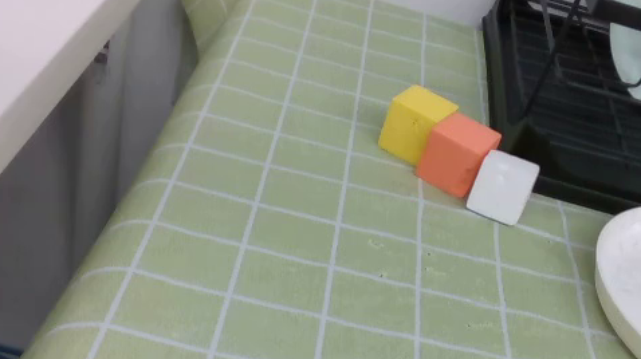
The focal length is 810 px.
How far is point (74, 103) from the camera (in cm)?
77.8
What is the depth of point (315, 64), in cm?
61.2
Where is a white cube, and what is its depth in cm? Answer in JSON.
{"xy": [504, 180], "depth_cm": 49.1}
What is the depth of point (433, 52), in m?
0.68
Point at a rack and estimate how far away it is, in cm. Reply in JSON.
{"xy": [612, 152], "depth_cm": 56.8}
